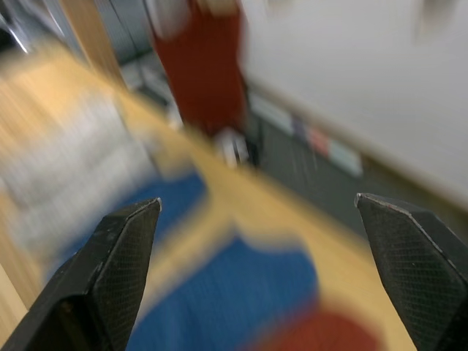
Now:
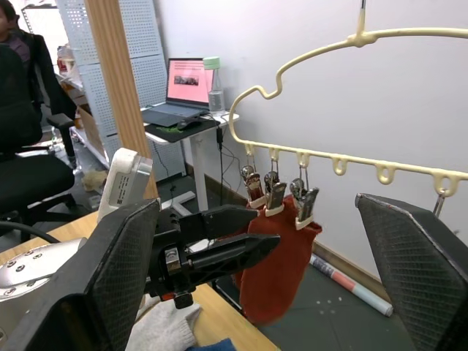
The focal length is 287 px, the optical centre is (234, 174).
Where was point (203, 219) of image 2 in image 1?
moved
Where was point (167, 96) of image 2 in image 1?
out of view
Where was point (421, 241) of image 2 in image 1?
on the gripper
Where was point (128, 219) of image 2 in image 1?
on the gripper
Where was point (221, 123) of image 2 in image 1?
out of view
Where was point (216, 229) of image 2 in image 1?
moved
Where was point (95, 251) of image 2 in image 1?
on the gripper
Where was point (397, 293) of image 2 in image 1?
on the gripper
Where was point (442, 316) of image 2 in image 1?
on the gripper
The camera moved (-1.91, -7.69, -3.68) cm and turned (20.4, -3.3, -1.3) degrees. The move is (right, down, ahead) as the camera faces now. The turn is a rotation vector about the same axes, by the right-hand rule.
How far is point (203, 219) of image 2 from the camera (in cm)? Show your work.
Same point in image 1: it moved, so can't triangulate
Depth by eye ≈ 24.3 cm
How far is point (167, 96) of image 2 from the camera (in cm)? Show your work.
Same point in image 1: out of view, so can't triangulate
Depth by eye ≈ 149.7 cm
